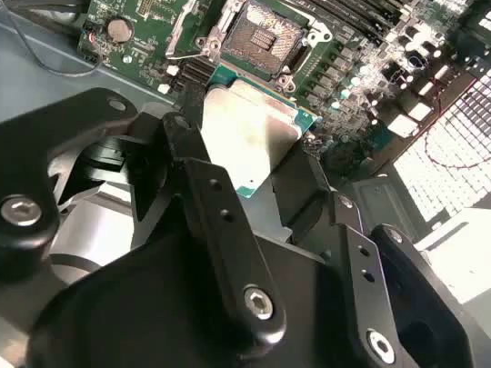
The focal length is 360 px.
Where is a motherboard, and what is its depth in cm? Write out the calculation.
Location: (337, 22)
Endpoints: (83, 53), (455, 53)
Span in pixels = 455 - 83 = 372 px
Real span ≈ 32.8 cm
Distance from the camera = focal length · real span / span in pixels = 360 · 32.8 / 372 = 31.7 cm
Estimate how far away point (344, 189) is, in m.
0.347
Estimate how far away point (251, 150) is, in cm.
15.5
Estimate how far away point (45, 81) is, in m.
0.280
